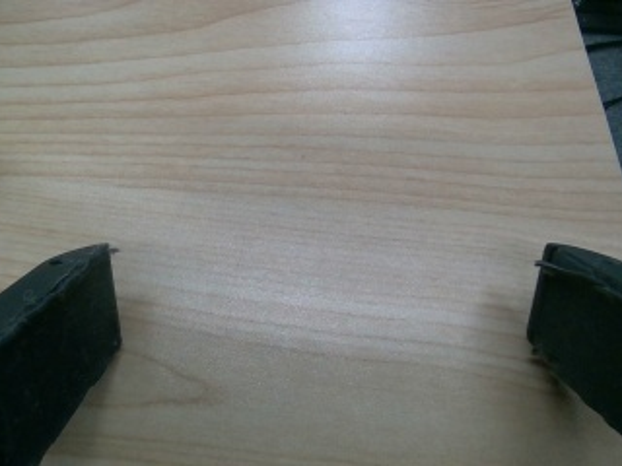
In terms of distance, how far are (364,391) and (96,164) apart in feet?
0.307

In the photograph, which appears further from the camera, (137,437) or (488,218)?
(488,218)

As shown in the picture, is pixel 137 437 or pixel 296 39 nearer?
pixel 137 437

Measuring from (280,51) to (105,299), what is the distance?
0.100m

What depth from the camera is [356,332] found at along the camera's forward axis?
98 mm

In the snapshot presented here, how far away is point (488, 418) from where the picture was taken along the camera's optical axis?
91mm

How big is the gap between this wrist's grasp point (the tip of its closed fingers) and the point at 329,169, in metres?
0.025

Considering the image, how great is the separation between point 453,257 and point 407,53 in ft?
0.239

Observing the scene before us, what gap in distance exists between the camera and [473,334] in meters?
0.099

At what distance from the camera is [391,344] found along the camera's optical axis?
0.097 metres

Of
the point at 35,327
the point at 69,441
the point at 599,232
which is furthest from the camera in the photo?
the point at 599,232

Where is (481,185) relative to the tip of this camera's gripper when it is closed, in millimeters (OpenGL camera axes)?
(44, 19, -5)

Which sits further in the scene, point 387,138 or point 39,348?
point 387,138

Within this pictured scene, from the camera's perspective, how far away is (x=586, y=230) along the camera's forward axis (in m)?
0.113

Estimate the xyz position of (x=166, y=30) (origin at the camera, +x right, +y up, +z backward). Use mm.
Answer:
(-50, 70, -142)

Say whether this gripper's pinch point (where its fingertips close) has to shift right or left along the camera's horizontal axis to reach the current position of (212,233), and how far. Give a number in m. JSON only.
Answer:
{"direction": "left", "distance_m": 0.028}

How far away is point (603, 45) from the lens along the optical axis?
121.4 cm

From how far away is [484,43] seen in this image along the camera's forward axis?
144 millimetres

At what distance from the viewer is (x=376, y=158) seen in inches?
4.76

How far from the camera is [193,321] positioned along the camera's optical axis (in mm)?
98

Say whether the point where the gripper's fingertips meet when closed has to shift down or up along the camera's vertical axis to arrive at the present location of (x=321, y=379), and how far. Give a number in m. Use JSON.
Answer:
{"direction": "down", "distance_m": 0.026}

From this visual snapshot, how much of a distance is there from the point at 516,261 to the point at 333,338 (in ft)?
0.165

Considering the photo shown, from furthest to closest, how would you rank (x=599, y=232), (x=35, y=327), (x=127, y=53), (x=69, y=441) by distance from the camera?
(x=127, y=53)
(x=599, y=232)
(x=69, y=441)
(x=35, y=327)

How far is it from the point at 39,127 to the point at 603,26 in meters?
1.555

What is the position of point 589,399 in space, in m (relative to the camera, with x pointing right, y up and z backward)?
(0.047, -0.028, -0.073)

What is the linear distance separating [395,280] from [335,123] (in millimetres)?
51

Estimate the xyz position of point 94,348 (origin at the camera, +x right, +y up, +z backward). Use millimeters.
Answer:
(-39, -21, -73)
